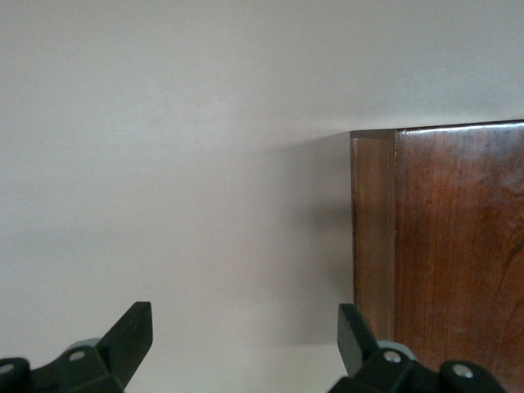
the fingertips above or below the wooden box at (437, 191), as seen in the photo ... below
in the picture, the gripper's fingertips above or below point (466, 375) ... above
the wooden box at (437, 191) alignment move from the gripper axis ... 7.9 inches right / 2.2 inches up
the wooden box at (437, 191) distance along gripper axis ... 7.4 inches
